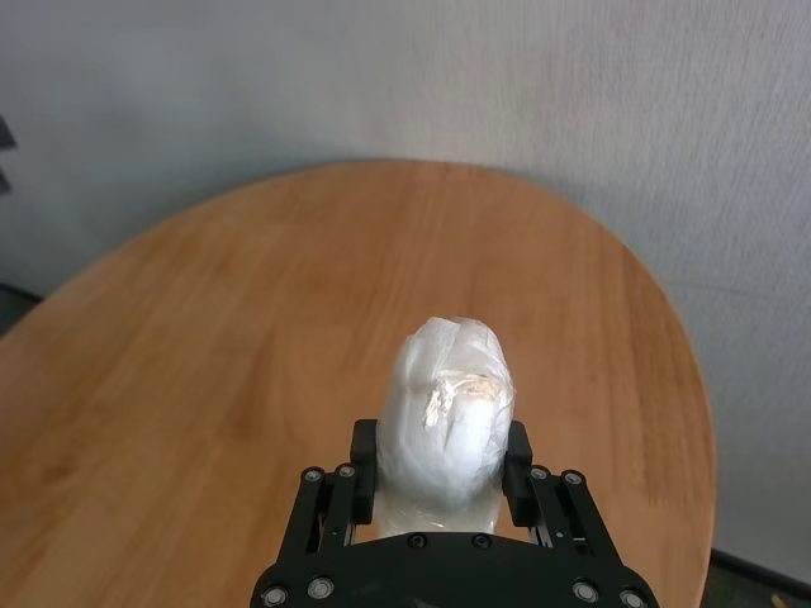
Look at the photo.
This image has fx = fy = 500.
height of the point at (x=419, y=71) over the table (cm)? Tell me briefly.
It's 9.7cm up.
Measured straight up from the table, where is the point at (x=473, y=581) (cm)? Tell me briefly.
Its height is 16.6cm.
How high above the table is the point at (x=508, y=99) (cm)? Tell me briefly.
It's 7.0cm up.
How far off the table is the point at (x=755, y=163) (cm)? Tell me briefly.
It's 2.2cm up.
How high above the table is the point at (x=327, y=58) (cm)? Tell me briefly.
Its height is 11.1cm.
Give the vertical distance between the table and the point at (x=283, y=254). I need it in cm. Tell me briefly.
It's 0.0cm up.
